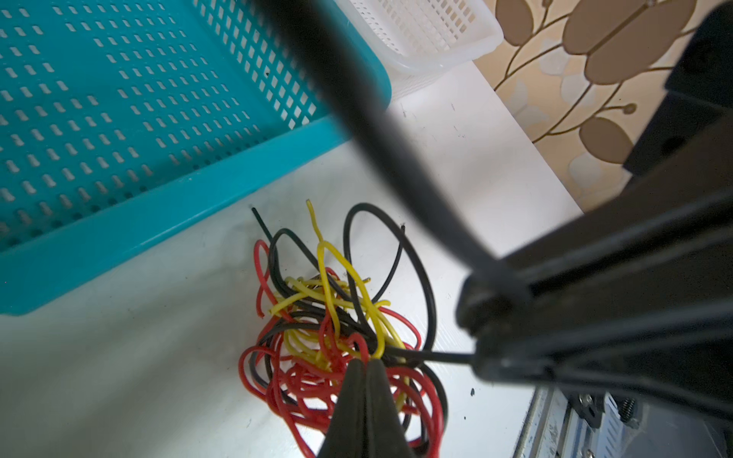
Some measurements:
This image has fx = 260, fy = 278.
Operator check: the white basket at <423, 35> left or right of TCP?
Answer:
Right!
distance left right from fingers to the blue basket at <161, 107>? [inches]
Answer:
6 inches to the left or so.
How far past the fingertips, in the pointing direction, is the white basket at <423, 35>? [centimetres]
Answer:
That'd be 39 centimetres.
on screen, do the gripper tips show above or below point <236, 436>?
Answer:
In the picture, the gripper tips are above point <236, 436>.
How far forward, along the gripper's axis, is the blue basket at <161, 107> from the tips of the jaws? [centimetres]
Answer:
Still 16 centimetres.
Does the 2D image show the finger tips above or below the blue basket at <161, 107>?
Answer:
The finger tips appear below the blue basket at <161, 107> in the 2D image.
